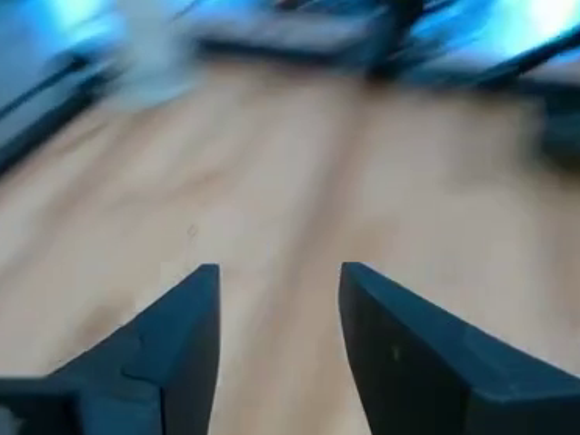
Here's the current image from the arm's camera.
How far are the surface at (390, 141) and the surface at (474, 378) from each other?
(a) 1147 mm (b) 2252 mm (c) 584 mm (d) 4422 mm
(c)
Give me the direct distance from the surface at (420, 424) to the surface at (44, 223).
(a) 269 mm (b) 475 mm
(b)
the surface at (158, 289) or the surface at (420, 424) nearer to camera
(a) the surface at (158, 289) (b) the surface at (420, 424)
(b)
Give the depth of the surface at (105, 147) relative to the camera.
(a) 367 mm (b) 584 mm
(b)
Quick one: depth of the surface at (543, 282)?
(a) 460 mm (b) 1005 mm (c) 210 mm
(a)
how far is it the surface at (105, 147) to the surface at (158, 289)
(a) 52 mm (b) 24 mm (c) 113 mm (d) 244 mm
(d)
